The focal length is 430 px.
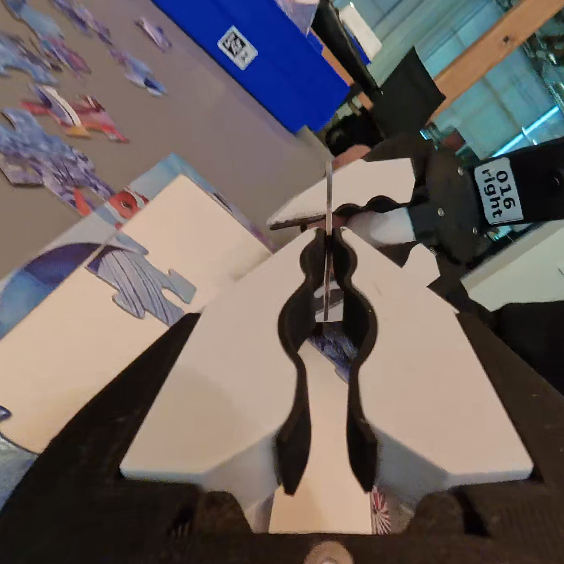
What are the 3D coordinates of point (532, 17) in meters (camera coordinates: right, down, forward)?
(1.540, -1.611, 2.406)

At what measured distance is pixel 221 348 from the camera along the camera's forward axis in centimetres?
8.9

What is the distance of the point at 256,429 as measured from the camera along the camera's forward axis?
72 mm

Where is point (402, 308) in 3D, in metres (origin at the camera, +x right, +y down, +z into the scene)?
(0.028, 0.006, 0.095)

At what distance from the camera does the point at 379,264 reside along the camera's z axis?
110 mm

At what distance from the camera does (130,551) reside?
59 millimetres

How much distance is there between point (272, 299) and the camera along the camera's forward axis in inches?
3.97

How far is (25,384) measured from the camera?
14.8 centimetres

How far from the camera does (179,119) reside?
0.362 m

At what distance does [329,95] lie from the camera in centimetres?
57.8

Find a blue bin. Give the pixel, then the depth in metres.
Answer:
(233, 29), 0.524 metres
